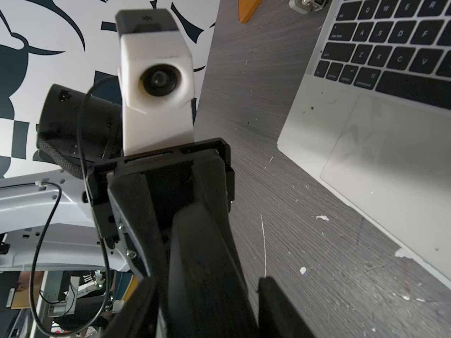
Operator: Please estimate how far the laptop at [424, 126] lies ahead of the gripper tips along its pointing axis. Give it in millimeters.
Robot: 102
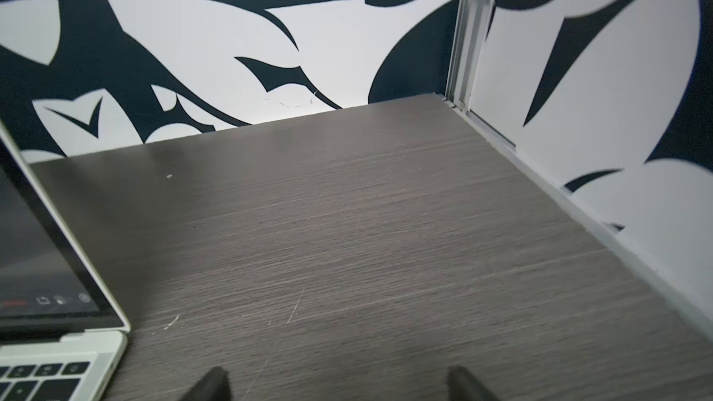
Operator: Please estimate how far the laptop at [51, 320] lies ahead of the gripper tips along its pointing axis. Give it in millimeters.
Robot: 71
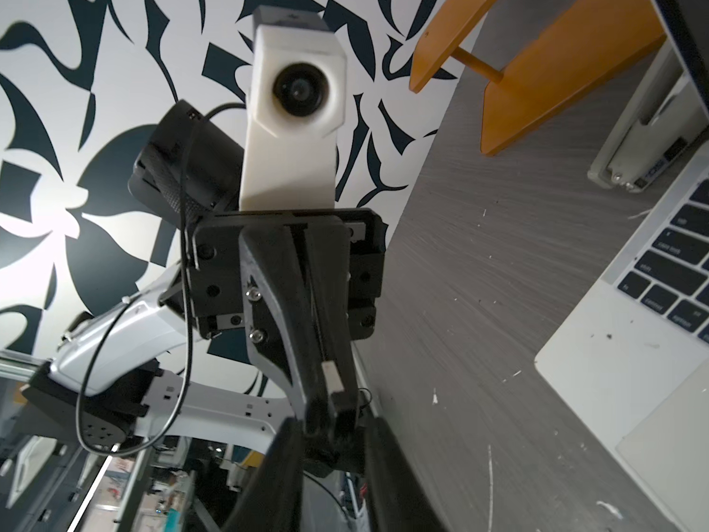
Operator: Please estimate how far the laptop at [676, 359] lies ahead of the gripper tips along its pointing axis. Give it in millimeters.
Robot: 100
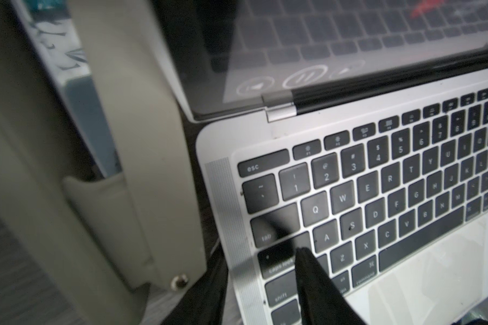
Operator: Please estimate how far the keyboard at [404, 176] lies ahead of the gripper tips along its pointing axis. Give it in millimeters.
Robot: 36
